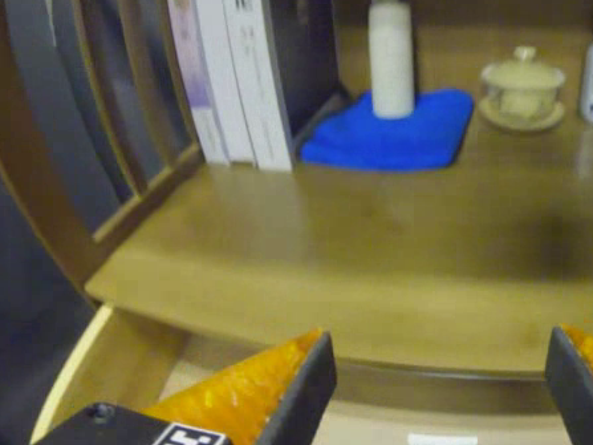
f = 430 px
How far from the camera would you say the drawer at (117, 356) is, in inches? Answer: About 11.8 inches from the camera.
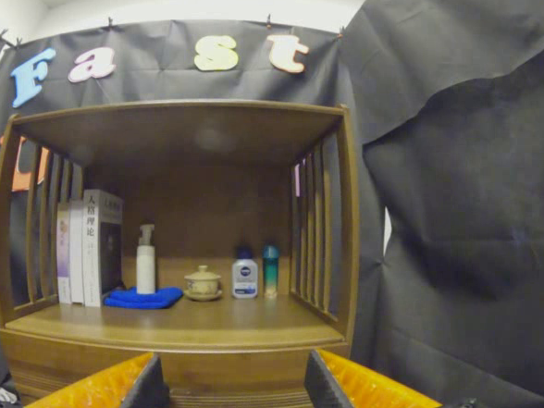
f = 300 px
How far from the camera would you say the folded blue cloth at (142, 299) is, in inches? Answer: About 20.7 inches from the camera.
